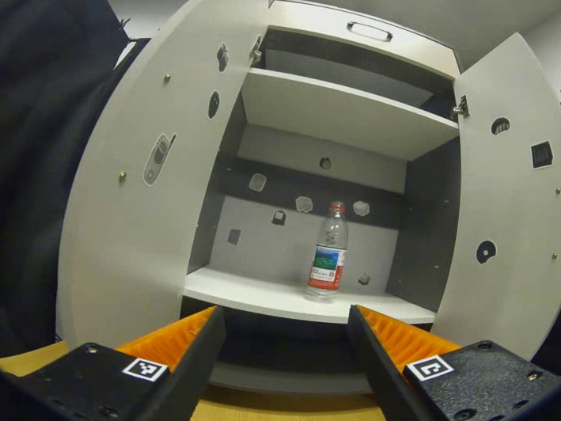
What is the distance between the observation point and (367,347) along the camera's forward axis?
4.15 inches

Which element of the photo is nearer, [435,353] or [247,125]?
[435,353]

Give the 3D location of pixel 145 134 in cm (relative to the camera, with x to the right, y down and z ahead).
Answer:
(-11.2, -6.7, 17.8)

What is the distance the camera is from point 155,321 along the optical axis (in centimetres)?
26.7

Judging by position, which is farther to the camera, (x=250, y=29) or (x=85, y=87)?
(x=85, y=87)

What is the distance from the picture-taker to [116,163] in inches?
6.02

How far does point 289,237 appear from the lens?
0.642 metres

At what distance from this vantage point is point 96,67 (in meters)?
0.631

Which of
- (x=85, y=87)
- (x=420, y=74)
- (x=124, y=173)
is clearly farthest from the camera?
(x=85, y=87)

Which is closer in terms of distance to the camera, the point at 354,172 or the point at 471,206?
the point at 471,206

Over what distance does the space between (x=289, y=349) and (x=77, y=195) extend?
0.599 metres

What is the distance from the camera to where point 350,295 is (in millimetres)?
566

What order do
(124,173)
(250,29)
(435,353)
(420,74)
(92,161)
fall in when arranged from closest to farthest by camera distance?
(435,353) < (92,161) < (124,173) < (250,29) < (420,74)

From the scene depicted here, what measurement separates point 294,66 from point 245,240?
1.734ft

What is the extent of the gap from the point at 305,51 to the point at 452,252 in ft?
1.948

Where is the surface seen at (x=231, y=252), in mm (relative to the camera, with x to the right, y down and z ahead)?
(-125, 125, 632)

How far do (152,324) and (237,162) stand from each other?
0.502 meters

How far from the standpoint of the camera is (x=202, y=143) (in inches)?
12.11

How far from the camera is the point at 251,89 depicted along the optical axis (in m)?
0.458

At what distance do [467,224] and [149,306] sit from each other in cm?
51.1

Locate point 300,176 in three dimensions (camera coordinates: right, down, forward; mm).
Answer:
(52, -102, 658)

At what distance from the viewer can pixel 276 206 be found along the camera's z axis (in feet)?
2.123

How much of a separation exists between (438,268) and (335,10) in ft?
2.350
